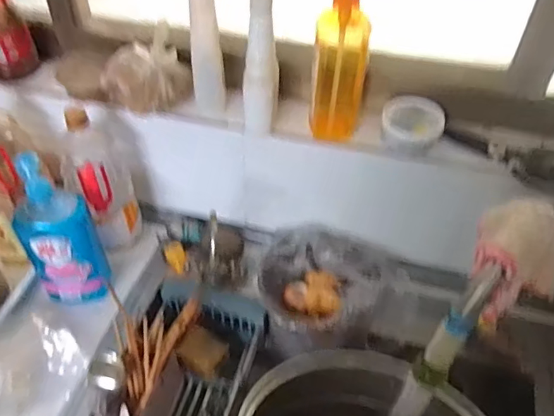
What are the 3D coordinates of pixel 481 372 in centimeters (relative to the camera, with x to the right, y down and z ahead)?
(31.5, 25.6, 78.2)

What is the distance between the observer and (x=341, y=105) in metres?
0.816

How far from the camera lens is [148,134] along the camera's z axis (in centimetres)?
85.7

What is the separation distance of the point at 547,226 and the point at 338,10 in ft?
1.260

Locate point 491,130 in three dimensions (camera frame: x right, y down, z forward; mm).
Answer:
(338, -120, 836)

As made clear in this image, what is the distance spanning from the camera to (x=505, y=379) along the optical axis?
0.772 metres

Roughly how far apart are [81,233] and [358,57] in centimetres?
50.1

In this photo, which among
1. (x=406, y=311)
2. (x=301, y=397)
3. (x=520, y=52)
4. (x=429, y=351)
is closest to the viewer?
(x=429, y=351)

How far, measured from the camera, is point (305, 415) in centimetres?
70.3

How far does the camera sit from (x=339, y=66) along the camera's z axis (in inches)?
29.61

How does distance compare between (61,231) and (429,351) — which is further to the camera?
(61,231)

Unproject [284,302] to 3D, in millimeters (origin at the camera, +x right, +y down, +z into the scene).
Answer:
(11, 166, 863)

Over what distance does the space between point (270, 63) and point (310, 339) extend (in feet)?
1.438

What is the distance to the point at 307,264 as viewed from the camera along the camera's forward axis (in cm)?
90.0

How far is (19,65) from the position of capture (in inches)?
35.97

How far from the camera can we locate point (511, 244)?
1.729 ft

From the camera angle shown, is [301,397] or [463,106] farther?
[463,106]

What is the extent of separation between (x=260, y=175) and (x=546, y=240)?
46.3 centimetres

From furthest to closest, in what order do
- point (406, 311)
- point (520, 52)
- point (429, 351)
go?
1. point (406, 311)
2. point (520, 52)
3. point (429, 351)

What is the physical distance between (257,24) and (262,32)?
14 mm

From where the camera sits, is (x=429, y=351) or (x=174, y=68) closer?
(x=429, y=351)

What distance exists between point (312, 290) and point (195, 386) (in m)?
0.265

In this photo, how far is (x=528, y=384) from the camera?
778mm
